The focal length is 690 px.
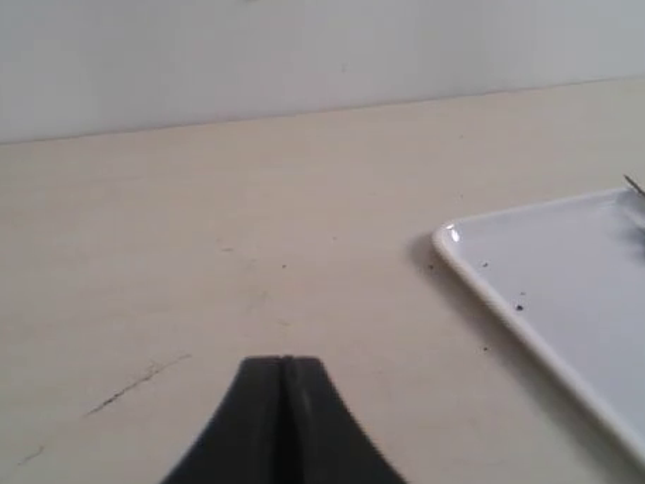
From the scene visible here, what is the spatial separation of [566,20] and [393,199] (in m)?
0.327

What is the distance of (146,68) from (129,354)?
13.14 inches

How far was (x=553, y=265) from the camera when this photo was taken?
477 mm

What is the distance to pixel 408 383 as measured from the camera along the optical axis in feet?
1.257

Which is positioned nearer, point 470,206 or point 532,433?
point 532,433

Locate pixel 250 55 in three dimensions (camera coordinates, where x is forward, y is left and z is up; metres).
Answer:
(0.656, 0.069, 0.178)

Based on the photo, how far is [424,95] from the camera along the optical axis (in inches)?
28.88

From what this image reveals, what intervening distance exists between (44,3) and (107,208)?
0.638 feet

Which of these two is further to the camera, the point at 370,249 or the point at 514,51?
the point at 514,51

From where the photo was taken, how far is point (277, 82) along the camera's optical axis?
68.0cm

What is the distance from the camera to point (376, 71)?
703mm

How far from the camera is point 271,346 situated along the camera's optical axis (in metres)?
0.405

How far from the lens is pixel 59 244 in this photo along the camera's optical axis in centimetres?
49.5

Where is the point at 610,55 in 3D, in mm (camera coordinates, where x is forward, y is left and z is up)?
(770, -309, 201)

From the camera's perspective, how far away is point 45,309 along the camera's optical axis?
0.431 m

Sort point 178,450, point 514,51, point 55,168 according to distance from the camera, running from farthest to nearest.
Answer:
point 514,51
point 55,168
point 178,450

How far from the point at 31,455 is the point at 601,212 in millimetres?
424

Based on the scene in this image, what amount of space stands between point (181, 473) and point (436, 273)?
40.0 cm

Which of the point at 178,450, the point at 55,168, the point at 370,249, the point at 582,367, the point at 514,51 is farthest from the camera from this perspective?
the point at 514,51

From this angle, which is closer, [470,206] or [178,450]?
[178,450]

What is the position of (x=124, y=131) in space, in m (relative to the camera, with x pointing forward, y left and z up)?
(0.663, 0.192, 0.107)

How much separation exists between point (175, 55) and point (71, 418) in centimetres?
38.5

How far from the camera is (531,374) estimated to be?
0.392 meters
